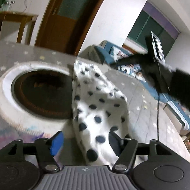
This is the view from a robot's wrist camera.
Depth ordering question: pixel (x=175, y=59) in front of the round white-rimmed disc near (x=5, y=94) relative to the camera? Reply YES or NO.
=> NO.
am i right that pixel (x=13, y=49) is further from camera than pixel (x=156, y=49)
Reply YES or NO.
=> YES.
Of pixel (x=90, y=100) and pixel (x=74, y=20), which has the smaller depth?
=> Pixel (x=90, y=100).
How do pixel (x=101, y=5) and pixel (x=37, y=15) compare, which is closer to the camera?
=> Pixel (x=37, y=15).
